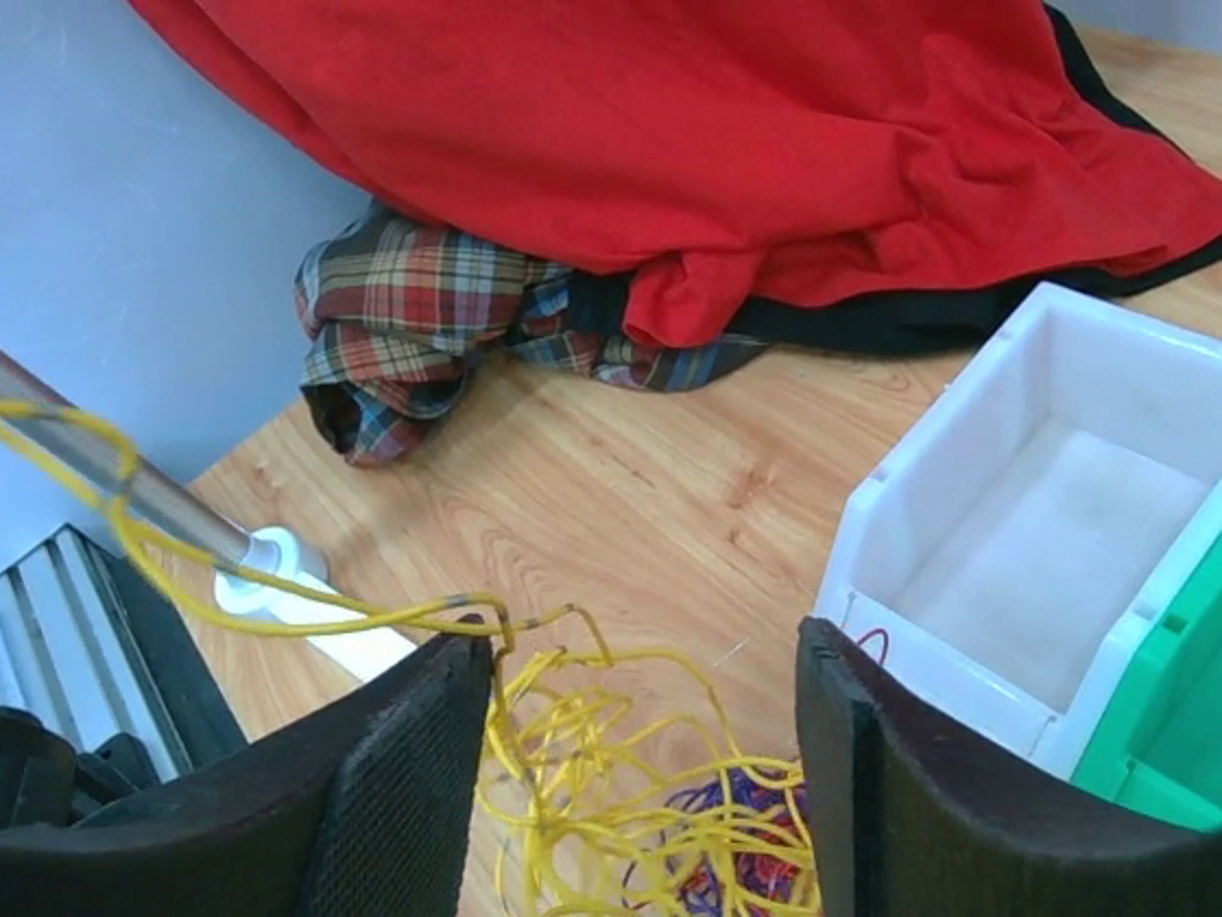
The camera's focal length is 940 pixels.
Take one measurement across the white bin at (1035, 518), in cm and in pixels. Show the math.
Physical span ≈ 11.9 cm
Edge pixels: (929, 409), (1184, 577)
Span in pixels = sqrt((1184 - 929)^2 + (577 - 409)^2) = 305 px
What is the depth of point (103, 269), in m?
0.584
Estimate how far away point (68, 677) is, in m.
0.567
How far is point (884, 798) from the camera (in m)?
0.088
